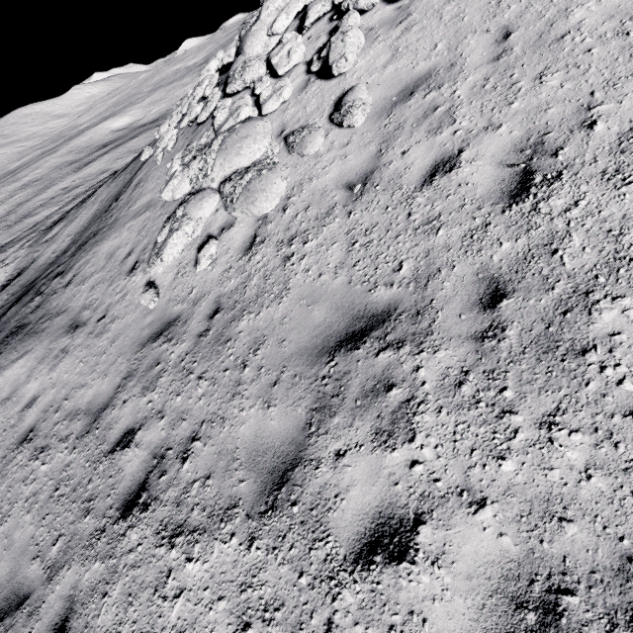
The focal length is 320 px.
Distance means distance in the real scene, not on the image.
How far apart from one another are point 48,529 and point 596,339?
23.1 feet

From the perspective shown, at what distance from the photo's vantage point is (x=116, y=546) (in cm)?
379

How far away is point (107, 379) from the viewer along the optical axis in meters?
5.96

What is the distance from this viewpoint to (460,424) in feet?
8.70

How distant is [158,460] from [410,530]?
10.9 ft

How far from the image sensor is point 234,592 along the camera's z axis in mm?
2854

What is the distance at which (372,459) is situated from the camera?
2.85 m

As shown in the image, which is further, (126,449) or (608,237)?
(126,449)

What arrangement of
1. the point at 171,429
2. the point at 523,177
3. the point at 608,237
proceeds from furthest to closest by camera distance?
1. the point at 171,429
2. the point at 523,177
3. the point at 608,237

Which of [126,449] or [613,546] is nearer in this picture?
[613,546]

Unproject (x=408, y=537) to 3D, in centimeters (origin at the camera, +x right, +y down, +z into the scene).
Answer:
(71, 171, 245)

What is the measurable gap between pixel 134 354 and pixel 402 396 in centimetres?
518

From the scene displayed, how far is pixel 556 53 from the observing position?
3959mm

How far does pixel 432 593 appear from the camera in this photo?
2223mm

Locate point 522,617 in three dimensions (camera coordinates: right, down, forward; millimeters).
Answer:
(1286, 1878, 1974)

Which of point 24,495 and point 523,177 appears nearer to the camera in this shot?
point 523,177

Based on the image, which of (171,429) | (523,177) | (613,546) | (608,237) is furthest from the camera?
(171,429)

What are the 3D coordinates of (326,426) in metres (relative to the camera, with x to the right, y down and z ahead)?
(0.11, 1.12, 3.23)

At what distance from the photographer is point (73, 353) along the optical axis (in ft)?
24.1

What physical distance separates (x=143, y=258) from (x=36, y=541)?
5.77 m

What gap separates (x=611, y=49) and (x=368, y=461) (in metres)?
5.25

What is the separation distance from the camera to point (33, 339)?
9.02m

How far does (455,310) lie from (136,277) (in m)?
7.37
